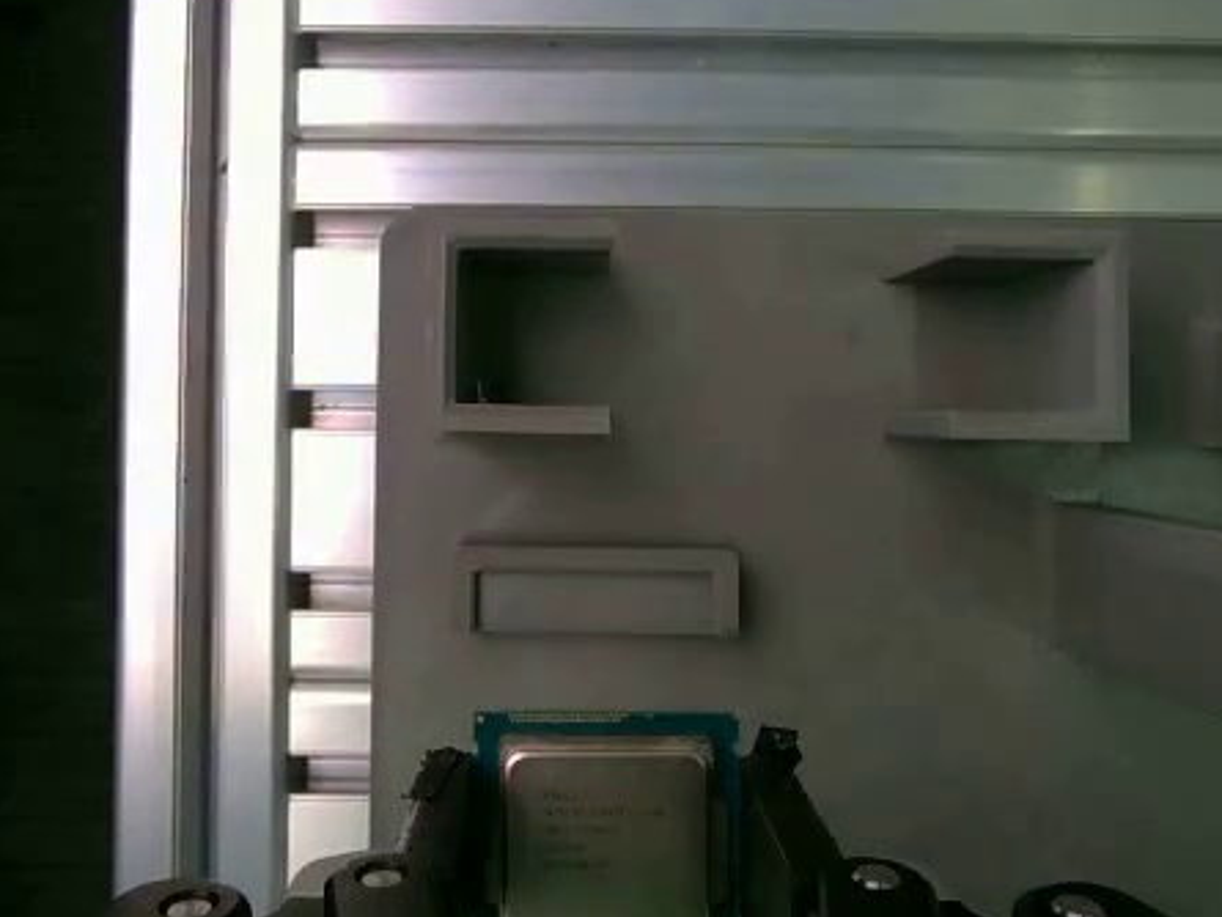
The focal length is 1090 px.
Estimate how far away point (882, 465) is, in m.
0.235
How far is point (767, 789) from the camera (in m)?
0.135
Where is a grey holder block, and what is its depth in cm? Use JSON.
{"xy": [1022, 311], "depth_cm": 22.6}
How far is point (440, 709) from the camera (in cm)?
23.4
